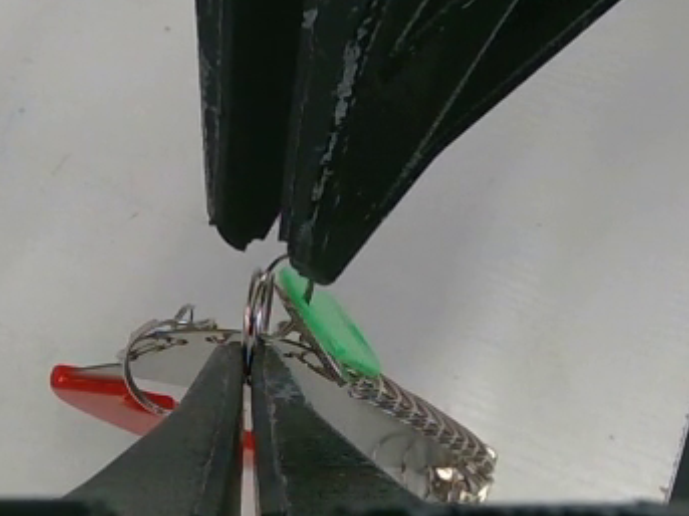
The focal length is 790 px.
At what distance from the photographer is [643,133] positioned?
1.127ft

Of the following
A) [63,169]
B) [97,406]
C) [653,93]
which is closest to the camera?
[97,406]

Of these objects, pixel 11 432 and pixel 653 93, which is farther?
pixel 653 93

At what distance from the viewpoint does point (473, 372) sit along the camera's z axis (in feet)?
0.975

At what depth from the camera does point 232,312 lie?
30.3cm

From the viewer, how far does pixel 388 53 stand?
10.3 centimetres

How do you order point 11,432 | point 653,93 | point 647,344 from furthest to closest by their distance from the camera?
point 653,93 → point 647,344 → point 11,432

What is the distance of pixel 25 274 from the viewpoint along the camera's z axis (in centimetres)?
30.6

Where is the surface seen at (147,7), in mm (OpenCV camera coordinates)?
(-93, -119, 366)

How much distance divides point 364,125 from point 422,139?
0.017 m

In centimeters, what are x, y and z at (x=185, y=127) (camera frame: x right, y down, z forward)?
(-6.9, -5.7, 33.8)

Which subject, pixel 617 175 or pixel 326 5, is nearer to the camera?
pixel 326 5

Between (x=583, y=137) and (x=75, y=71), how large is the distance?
22.4 cm

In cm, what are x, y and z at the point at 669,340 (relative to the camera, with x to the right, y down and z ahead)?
(12.0, 3.1, 30.6)

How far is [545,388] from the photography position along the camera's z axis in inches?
11.64

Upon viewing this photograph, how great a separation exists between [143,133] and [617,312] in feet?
0.674

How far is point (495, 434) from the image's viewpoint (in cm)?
28.8

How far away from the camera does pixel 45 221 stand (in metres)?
0.317

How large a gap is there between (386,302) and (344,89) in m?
0.209

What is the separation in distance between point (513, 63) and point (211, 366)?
0.069 m

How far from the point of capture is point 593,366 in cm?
30.0

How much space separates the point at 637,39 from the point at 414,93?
0.285 m

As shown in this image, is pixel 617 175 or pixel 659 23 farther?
pixel 659 23
